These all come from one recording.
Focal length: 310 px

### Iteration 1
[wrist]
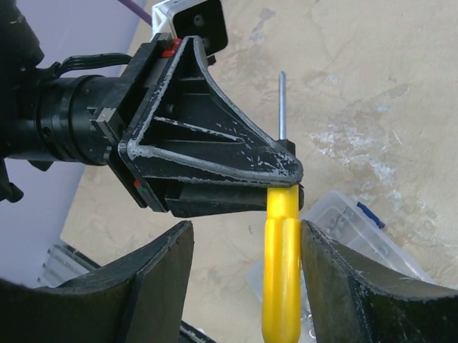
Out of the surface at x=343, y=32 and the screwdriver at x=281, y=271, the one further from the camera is the surface at x=343, y=32.

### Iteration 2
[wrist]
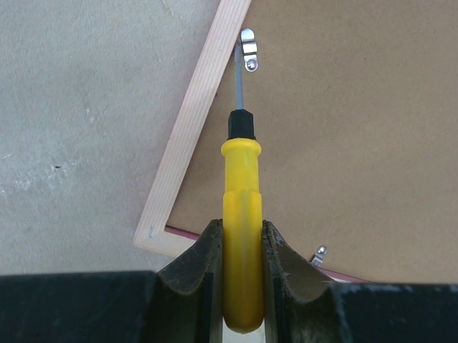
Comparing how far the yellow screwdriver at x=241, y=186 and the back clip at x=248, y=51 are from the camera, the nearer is the yellow screwdriver.
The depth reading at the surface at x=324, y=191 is two hundred fourteen millimetres.
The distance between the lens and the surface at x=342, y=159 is two hundred eleven millimetres.

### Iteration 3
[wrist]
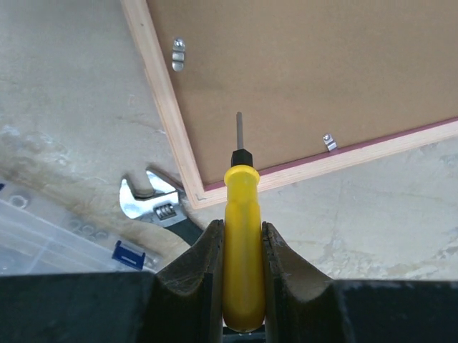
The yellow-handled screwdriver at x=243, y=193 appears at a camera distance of one hundred fifty millimetres.
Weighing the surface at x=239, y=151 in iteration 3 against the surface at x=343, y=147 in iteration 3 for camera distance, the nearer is the surface at x=239, y=151 in iteration 3.
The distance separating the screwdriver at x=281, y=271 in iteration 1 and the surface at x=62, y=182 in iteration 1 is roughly six hundred twenty-four millimetres.
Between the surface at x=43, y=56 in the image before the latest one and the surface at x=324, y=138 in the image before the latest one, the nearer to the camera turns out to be the surface at x=43, y=56 in the image before the latest one.
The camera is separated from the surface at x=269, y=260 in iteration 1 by one hundred thirty-nine millimetres.
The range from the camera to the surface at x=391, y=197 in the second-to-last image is two hundred twenty-six millimetres.
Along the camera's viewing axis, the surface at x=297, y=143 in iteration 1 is three hundred seventy-six millimetres out.
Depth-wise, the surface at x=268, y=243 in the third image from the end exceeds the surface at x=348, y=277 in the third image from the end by sixty-five millimetres.
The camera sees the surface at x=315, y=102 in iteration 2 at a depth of two hundred millimetres.
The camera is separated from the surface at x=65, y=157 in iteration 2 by one hundred eighty-nine millimetres.
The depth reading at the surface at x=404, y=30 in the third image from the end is three hundred thirty-four millimetres.
